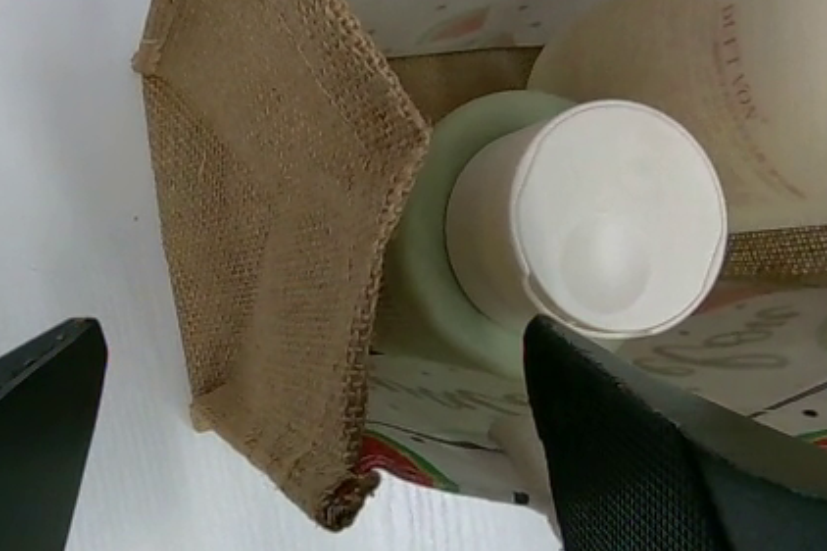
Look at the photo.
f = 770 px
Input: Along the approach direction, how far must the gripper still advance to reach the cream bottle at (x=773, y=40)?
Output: 55 millimeters.
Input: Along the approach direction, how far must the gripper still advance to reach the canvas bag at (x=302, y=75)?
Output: 51 millimeters.
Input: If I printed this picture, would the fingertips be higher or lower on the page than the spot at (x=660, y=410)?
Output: Higher.
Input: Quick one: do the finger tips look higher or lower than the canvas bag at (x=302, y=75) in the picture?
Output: Lower.
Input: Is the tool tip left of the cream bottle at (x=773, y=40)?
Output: Yes.
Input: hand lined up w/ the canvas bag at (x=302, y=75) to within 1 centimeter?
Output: No.
